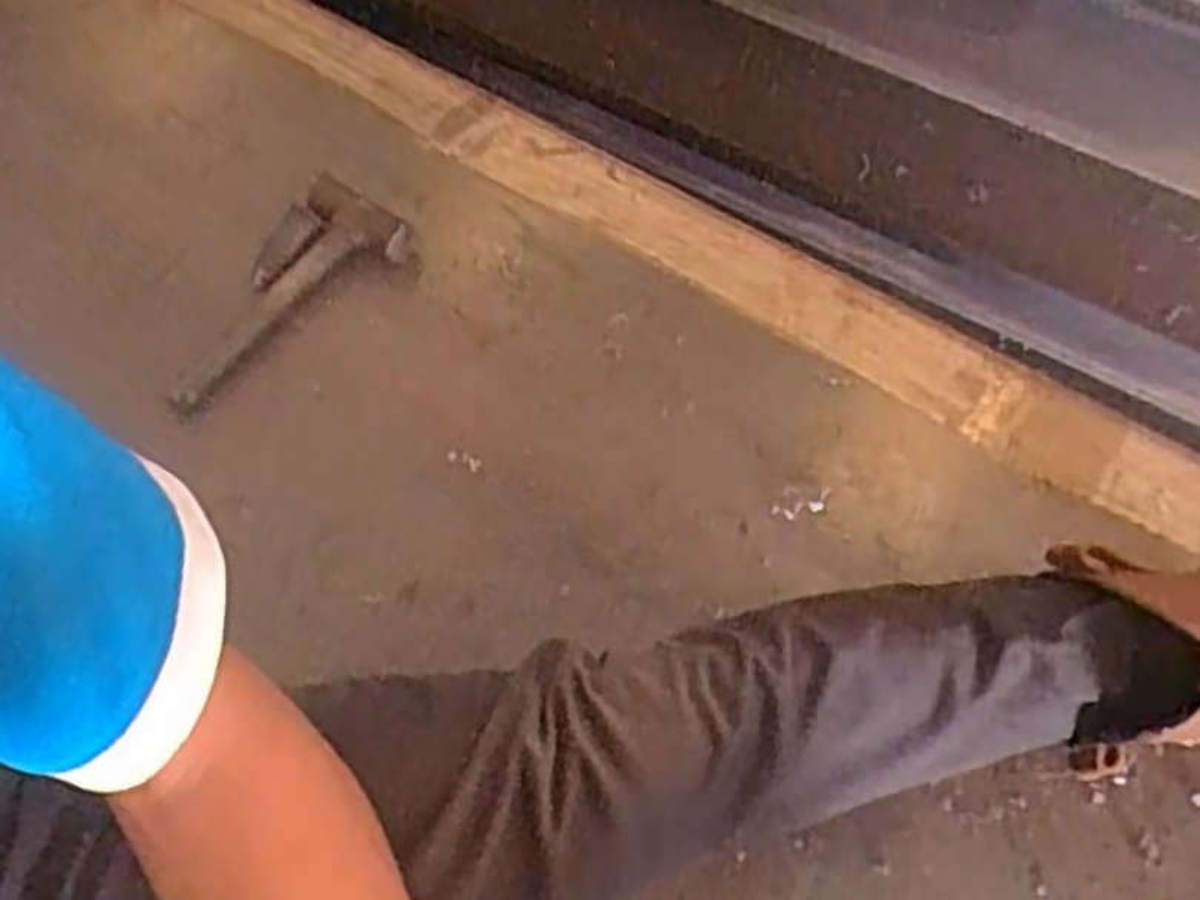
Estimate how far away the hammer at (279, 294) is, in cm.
84.8
